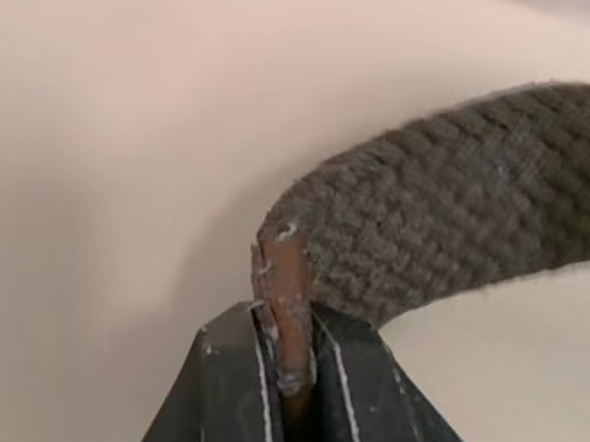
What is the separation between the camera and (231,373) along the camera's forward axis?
2.83 inches

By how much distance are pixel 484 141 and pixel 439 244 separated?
0.018m

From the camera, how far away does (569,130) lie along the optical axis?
4.75 inches

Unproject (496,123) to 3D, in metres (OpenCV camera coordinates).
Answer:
(0.032, -0.016, 0.120)

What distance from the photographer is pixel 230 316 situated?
8.3 cm

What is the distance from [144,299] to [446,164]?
2.05 inches

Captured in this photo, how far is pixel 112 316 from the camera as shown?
0.104 metres

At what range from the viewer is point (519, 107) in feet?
0.389

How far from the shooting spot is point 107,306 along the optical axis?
105mm

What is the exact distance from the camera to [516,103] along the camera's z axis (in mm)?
118

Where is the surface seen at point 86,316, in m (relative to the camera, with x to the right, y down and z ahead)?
(-0.031, 0.014, 0.103)

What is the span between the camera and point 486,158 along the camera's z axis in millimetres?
118

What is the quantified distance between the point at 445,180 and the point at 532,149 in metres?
0.016

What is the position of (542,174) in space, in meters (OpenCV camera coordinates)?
(0.040, -0.007, 0.120)

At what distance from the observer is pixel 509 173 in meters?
0.119
